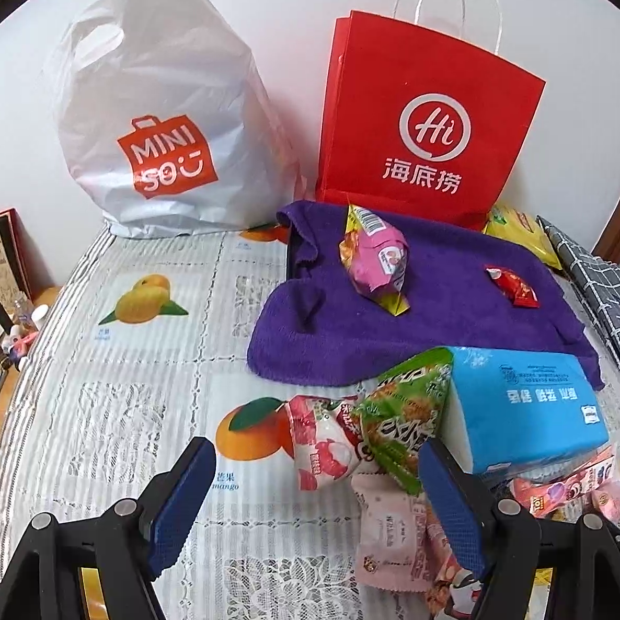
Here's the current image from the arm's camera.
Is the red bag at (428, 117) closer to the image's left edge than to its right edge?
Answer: no
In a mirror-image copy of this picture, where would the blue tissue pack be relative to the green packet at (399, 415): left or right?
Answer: left
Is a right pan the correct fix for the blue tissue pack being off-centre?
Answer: yes
